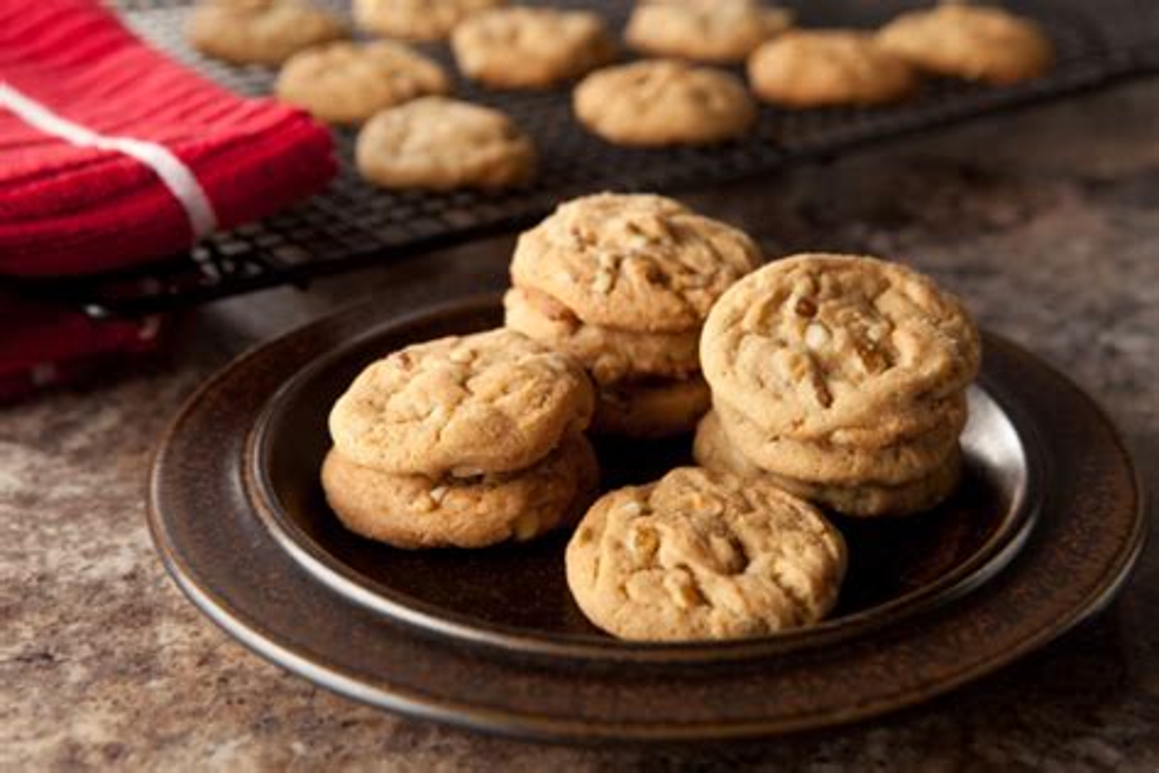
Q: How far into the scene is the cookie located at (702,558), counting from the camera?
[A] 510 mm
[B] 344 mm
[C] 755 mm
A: A
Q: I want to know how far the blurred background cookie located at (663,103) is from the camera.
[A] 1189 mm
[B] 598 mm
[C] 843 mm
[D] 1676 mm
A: C
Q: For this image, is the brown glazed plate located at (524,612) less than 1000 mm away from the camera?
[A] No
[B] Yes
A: B
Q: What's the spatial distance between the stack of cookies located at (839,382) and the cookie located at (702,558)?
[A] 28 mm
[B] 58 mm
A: B
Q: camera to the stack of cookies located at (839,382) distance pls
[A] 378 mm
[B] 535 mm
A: B
